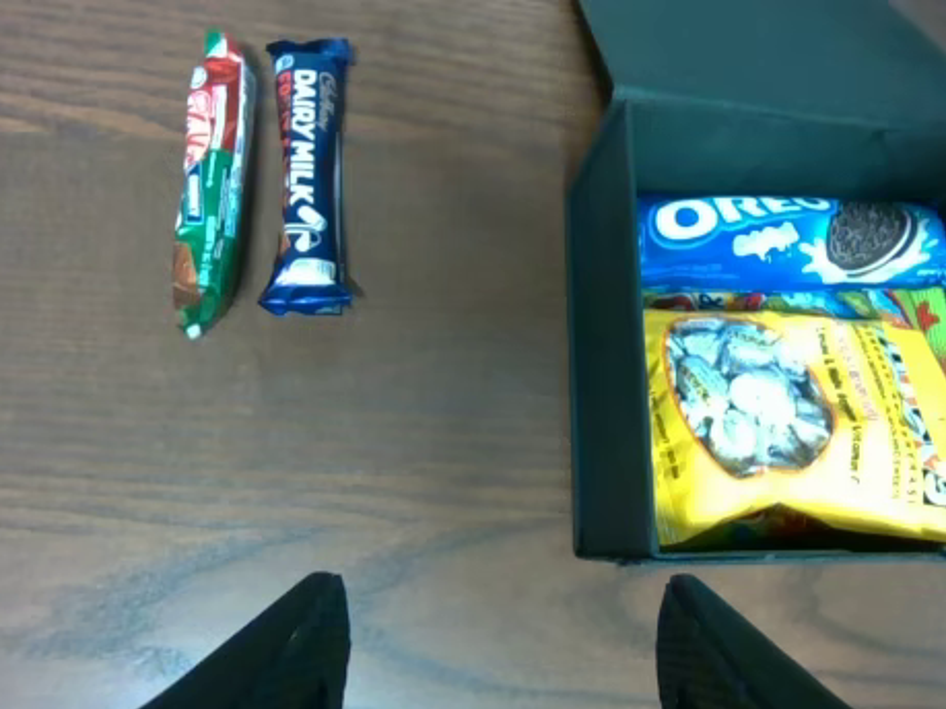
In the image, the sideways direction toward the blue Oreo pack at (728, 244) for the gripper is right.
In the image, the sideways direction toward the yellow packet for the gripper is right.
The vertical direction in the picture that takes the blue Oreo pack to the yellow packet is down.
